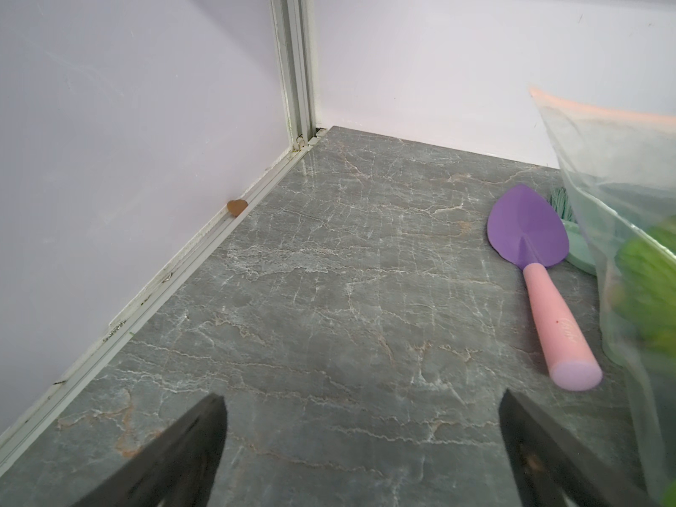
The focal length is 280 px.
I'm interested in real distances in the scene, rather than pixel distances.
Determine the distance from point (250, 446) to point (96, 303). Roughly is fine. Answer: about 19 centimeters
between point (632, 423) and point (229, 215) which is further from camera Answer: point (229, 215)
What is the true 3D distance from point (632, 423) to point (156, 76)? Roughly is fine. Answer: about 44 centimeters
